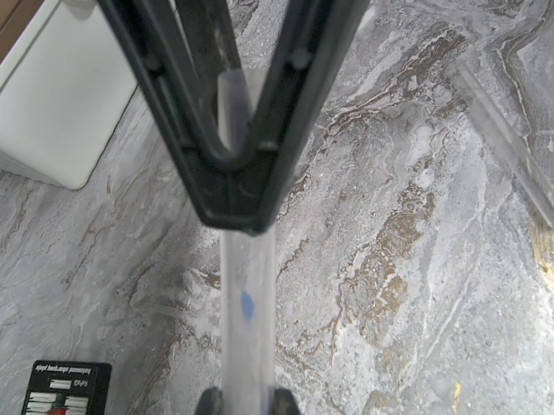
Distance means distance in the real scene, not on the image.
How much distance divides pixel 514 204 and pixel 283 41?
0.831 ft

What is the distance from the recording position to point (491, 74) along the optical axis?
0.295m

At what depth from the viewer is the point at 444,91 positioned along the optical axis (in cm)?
29.9

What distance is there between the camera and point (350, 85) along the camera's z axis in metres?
0.324

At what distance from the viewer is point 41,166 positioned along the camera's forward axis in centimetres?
31.0

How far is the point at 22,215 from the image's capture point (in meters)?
0.366

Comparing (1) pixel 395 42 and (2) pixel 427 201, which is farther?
(1) pixel 395 42

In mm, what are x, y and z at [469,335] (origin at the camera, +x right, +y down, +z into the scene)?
(125, 79, 223)

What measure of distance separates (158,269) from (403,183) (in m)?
0.222

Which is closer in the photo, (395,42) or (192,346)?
(192,346)

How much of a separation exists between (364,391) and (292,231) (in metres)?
0.122

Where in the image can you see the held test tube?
[245,303]

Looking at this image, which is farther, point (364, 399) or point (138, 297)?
point (138, 297)

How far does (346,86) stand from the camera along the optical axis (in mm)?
325

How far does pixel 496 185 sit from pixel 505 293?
0.075m

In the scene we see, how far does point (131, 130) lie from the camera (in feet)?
1.228

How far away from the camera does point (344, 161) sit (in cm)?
29.4

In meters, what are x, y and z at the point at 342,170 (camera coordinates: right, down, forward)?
(0.055, -0.029, 0.291)

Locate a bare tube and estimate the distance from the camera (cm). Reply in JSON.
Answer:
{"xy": [504, 144], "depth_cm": 26.9}
